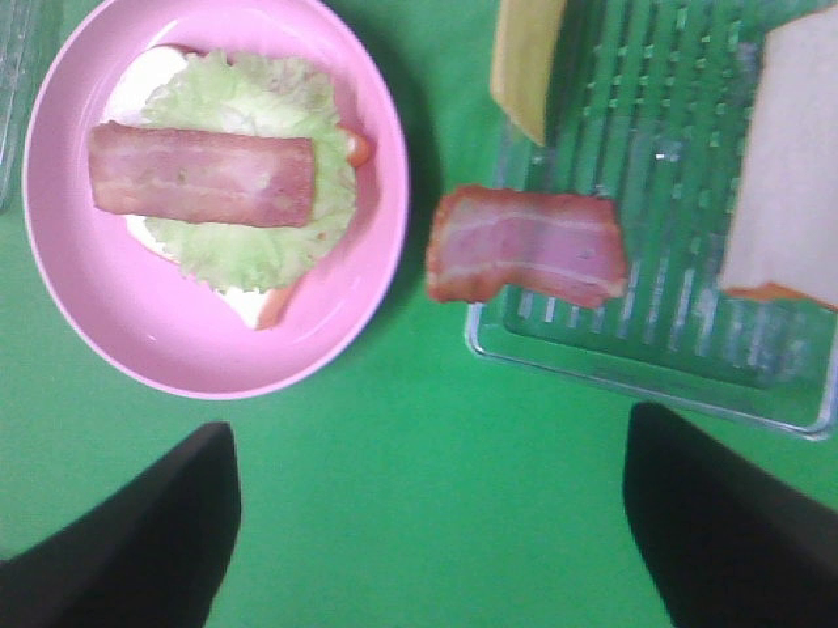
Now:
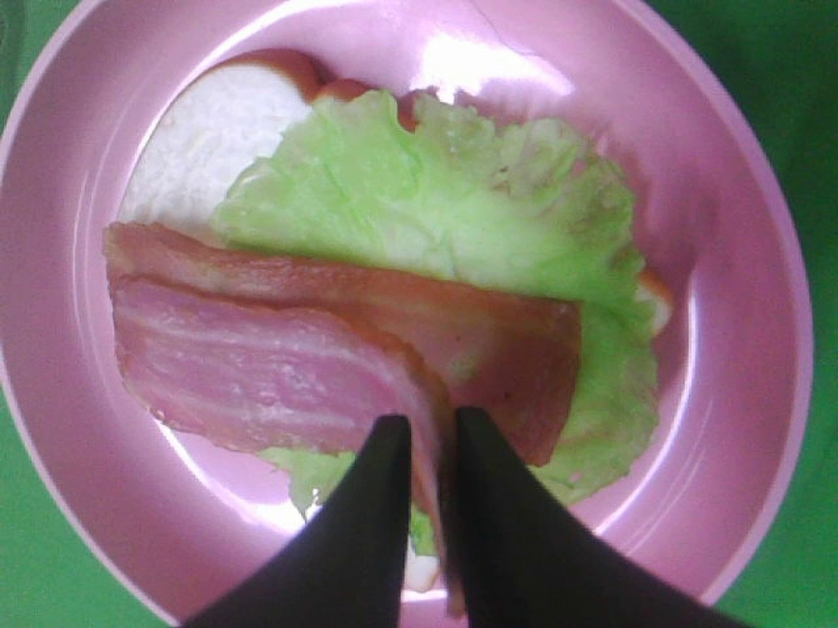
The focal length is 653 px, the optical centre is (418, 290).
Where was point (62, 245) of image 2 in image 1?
[62, 153]
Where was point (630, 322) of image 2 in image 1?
[337, 148]
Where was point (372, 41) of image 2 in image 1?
[223, 35]
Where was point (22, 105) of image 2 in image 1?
[47, 70]
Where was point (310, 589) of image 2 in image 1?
on the gripper
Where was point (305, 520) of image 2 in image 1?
[187, 289]
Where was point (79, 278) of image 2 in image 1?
[70, 173]
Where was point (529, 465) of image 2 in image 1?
[293, 227]
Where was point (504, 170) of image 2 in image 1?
[275, 81]
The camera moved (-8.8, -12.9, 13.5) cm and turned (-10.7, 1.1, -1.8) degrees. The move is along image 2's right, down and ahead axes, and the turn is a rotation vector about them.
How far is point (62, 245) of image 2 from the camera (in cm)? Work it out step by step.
Same point in image 1: (62, 153)
Lens distortion: small
With the camera's turn undone = (62, 153) rotated by (10.7, -1.1, 1.8) degrees = (30, 4)
Disparity in y = 4 - 245 = -241 px
Pixels from centre = 4 - 290 = -286 px
Depth = (focal length · move down - pixels from centre · move ahead) / disparity = (653 · (-12.9) - (-286) · 13.5) / (-241) = (-8423.7 - (-3861)) / (-241) = -4562.7 / (-241) = 18.9 cm
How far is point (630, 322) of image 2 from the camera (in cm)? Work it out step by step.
Same point in image 1: (337, 148)
Lens distortion: small
With the camera's turn undone = (337, 148) rotated by (10.7, -1.1, 1.8) degrees = (326, 10)
Disparity in y = 10 - 322 = -312 px
Pixels from centre = 10 - 290 = -280 px
Depth = (focal length · move down - pixels from centre · move ahead) / disparity = (653 · (-12.9) - (-280) · 13.5) / (-312) = (-8423.7 - (-3780)) / (-312) = -4643.7 / (-312) = 14.9 cm
